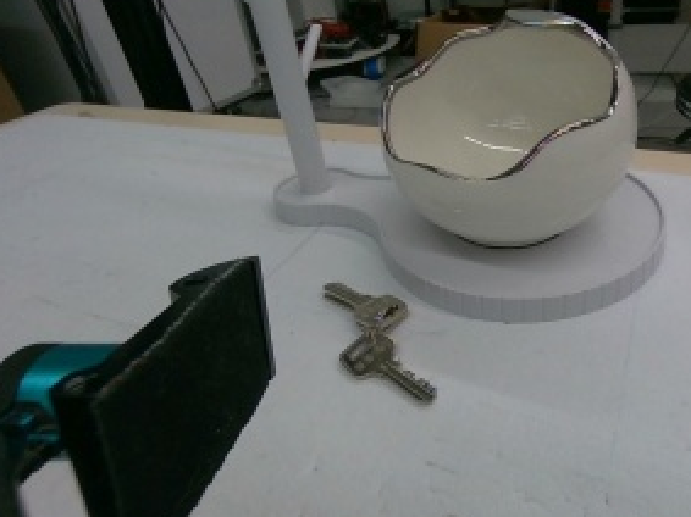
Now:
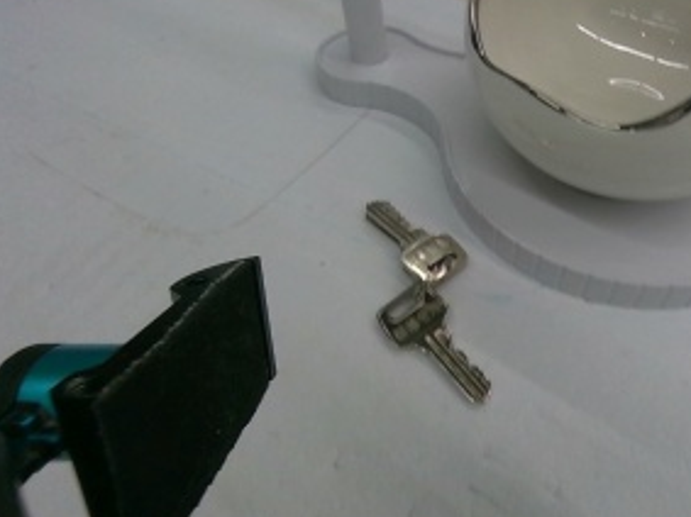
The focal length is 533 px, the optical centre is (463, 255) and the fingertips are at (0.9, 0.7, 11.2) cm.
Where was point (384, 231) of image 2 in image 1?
[339, 301]
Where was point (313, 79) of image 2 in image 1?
[273, 212]
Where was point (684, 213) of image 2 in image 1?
[569, 245]
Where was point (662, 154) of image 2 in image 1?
[527, 192]
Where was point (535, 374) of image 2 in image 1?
[471, 377]
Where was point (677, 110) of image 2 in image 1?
[525, 158]
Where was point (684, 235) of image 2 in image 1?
[571, 259]
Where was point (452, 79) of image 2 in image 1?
[384, 193]
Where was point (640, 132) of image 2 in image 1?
[506, 178]
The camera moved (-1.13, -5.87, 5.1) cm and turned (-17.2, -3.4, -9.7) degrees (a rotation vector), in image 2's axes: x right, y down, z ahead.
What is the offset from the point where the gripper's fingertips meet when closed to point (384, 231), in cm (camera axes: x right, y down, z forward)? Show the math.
Same point in image 1: (339, 301)
Lens distortion: small
Without the rotation = (339, 301) rotated by (17.2, 3.4, 9.7) degrees = (377, 121)
Disparity in y = 121 - 231 = -110 px
Pixels from centre = 121 - 255 = -134 px
Depth = (focal length × move down - pixels from centre × move ahead) / disparity = (533 × (-5.87) - (-134) × 5.1) / (-110) = (-3128.71 - (-683.4)) / (-110) = -2445.31 / (-110) = 22.2 cm
Right of the camera = (x - centre x) × depth / focal length = (384 - 463) × 22.2 / 533 = -3.3 cm
Down from the camera = (y - centre y) × depth / focal length = (231 - 255) × 22.2 / 533 = -1.0 cm
Offset = (right, down, depth) - fingertips = (-3.3, -1.0, 22.2) - (0.9, 0.7, 11.2) = (-4.2, -1.7, 11.0) cm
Is that point where the fingertips would close? no
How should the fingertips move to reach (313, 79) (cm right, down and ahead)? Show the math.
Same point in image 1: (273, 212)
Lens distortion: small
Without the rotation = (273, 212) rotated by (17.2, 3.4, 9.7) degrees = (319, 13)
Disparity in y = 13 - 79 = -66 px
Pixels from centre = 13 - 255 = -242 px
Depth = (focal length × move down - pixels from centre × move ahead) / disparity = (533 × (-5.87) - (-242) × 5.1) / (-66) = (-3128.71 - (-1234.2)) / (-66) = -1894.51 / (-66) = 28.7 cm
Right of the camera = (x - centre x) × depth / focal length = (313 - 463) × 28.7 / 533 = -8.1 cm
Down from the camera = (y - centre y) × depth / focal length = (79 - 255) × 28.7 / 533 = -9.5 cm
Offset = (right, down, depth) - fingertips = (-8.1, -9.5, 28.7) - (0.9, 0.7, 11.2) = (-9.0, -10.2, 17.5) cm
Is that point where the fingertips would close? no
